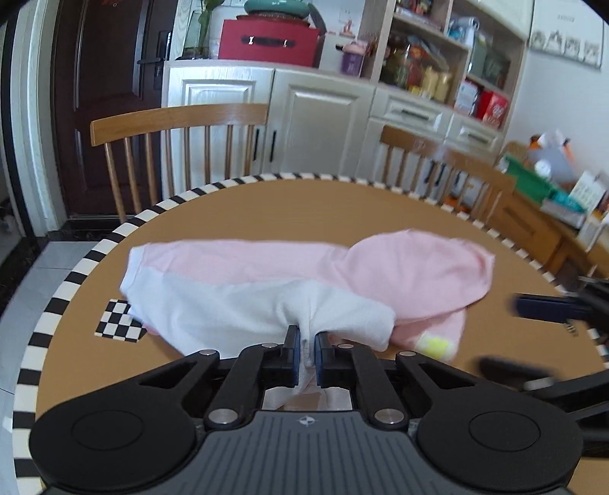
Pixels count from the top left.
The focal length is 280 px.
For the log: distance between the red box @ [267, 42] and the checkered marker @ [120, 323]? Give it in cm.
Approx. 118.4 centimeters.
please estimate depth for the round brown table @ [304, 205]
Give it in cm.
Approx. 50.9 centimeters.
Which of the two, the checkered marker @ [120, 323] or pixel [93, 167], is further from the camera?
Pixel [93, 167].
